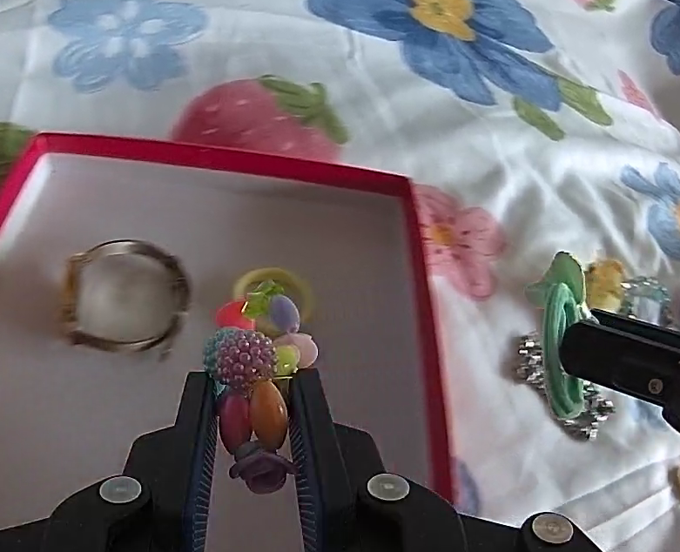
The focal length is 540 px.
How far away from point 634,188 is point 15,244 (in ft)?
1.581

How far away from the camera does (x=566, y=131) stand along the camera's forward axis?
44.5 centimetres

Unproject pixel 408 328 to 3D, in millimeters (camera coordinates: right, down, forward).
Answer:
(34, 26, 265)

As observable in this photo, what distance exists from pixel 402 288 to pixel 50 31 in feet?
0.939

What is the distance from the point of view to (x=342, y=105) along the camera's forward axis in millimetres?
355

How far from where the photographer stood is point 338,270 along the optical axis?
0.276m

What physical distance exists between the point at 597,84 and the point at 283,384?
59.0cm

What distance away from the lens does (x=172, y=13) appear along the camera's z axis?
343 mm

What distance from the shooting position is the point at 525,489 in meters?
0.227

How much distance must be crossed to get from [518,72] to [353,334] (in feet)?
1.203

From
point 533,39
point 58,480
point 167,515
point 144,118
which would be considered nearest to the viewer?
point 167,515

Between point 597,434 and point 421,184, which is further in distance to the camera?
point 421,184

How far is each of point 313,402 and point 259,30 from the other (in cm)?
34.8

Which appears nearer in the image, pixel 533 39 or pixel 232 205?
pixel 232 205

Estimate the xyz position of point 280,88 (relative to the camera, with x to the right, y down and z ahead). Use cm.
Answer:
(-3.8, -12.8, 34.9)

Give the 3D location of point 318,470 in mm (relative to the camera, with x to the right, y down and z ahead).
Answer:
(-3, 31, 82)

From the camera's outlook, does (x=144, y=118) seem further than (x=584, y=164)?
No

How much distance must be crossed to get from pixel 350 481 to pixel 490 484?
17.1cm

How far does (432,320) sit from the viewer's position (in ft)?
0.778

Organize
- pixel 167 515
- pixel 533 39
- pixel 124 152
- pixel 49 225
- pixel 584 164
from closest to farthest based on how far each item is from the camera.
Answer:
pixel 167 515, pixel 49 225, pixel 124 152, pixel 584 164, pixel 533 39

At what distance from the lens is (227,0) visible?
1.259ft

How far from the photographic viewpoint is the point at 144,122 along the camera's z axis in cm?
31.3

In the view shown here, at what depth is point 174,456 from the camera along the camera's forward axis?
82 mm
